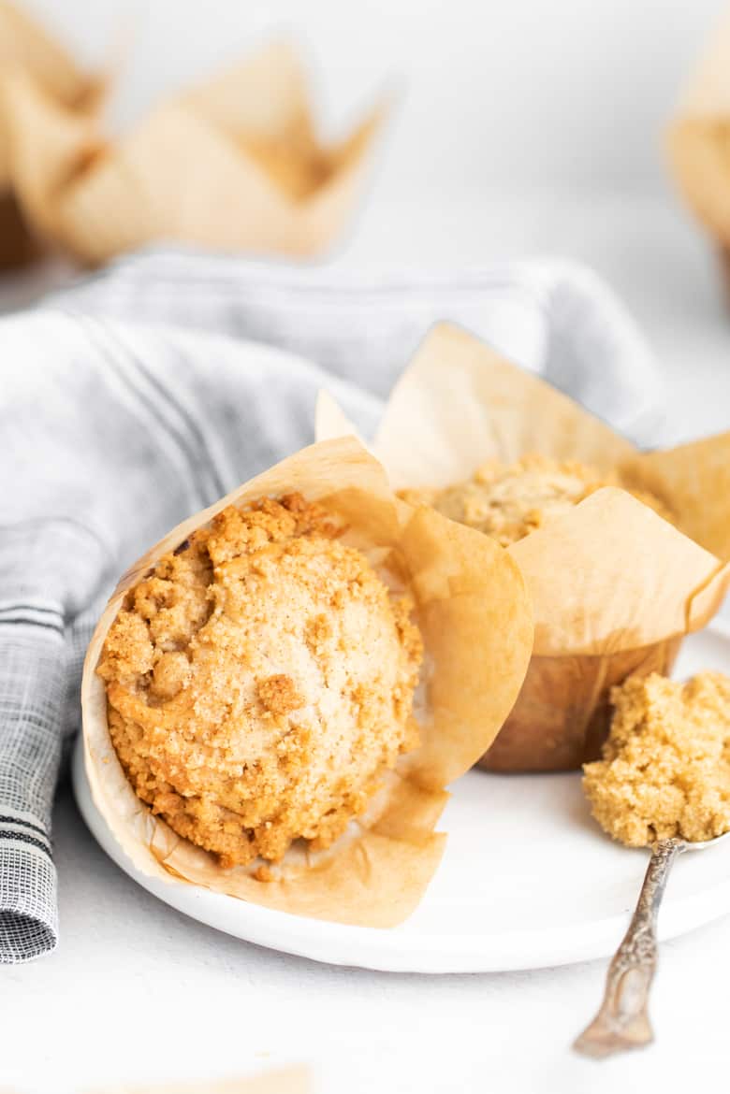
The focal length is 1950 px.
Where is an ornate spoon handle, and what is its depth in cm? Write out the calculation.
Location: (632, 969)
Opposite edges: (607, 1054), (669, 839)
Size in pixels = sqrt((669 - 607)**2 + (1054 - 839)**2) = 224 px
Physical size ~ 4.2 cm
Depth = focal length * physical size / size in pixels = 1950 * 4.2 / 224 = 36.6 cm
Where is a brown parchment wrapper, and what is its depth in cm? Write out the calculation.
Location: (444, 710)
Opposite edges: (250, 897), (450, 523)
Size in pixels = sqrt((450 - 250)**2 + (897 - 523)**2) = 424 px
Physical size ~ 9.0 cm
Depth = focal length * physical size / size in pixels = 1950 * 9.0 / 424 = 41.4 cm
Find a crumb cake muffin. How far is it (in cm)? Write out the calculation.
Location: (262, 682)
Opposite edges: (228, 866), (291, 495)
Size in pixels = sqrt((291 - 228)**2 + (866 - 495)**2) = 376 px
Physical size ~ 7.7 cm
Depth = focal length * physical size / size in pixels = 1950 * 7.7 / 376 = 39.9 cm
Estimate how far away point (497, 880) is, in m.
0.402
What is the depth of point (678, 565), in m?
0.416
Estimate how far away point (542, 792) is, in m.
0.432
